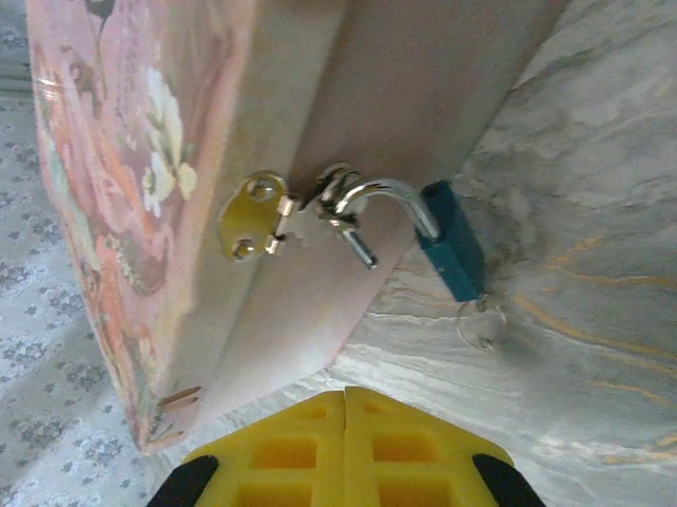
The photo places point (x=538, y=270) at a depth of 11.8 centimeters.
For point (x=541, y=251) versus point (x=496, y=462), closer to the camera is point (x=496, y=462).
Of point (x=366, y=107) and point (x=655, y=454), the one sitting further away is point (x=655, y=454).
